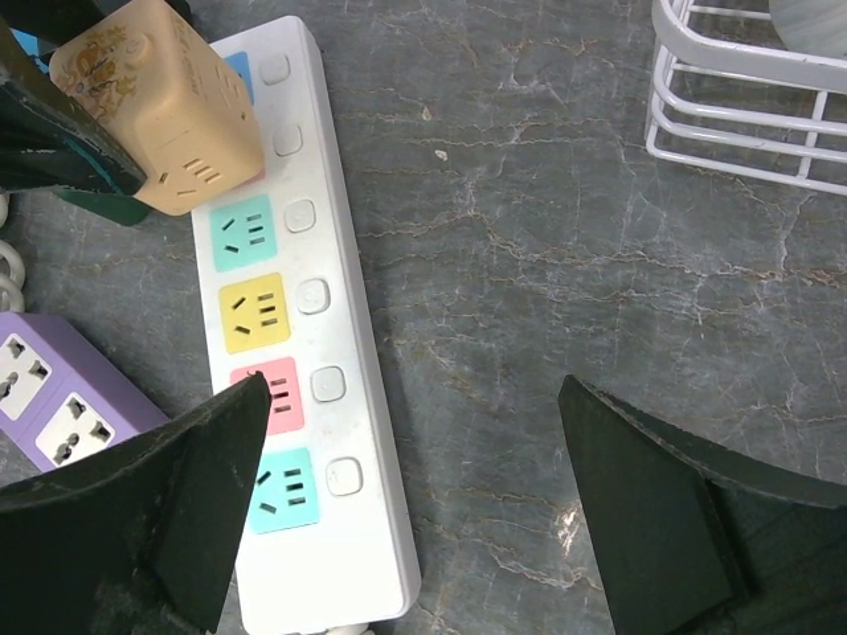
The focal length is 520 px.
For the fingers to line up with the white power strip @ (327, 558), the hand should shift 3.9 centimetres left.
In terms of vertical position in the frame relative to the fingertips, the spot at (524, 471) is further down.
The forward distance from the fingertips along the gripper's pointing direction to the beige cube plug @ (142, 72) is 10.8 centimetres.
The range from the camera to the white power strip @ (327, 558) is 22.3 centimetres.
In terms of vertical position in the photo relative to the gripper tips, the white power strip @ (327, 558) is further down.
